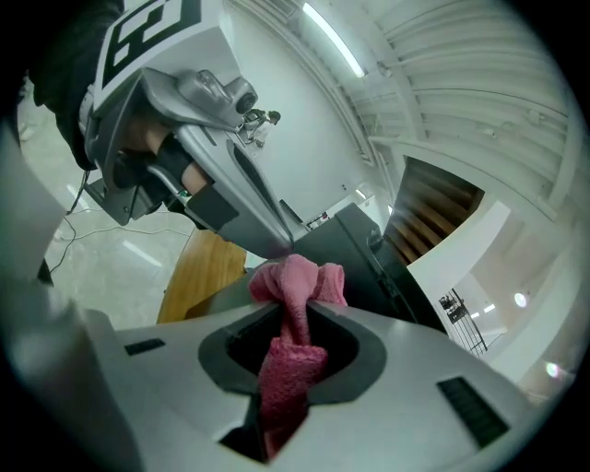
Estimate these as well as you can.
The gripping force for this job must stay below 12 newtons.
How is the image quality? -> Brightly lit, slightly soft, with strong fisheye distortion.
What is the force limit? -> The gripping force must stay below 12 newtons.
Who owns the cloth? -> Can't tell from the photo.
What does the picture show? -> A fisheye view of a grey gripper close to a bunched pink cloth, with another handheld device and a bright indoor room behind.
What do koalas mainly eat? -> Koalas mainly eat eucalyptus leaves.
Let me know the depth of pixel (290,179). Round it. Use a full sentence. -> The scene depth at pixel (290,179) is 3.2m.
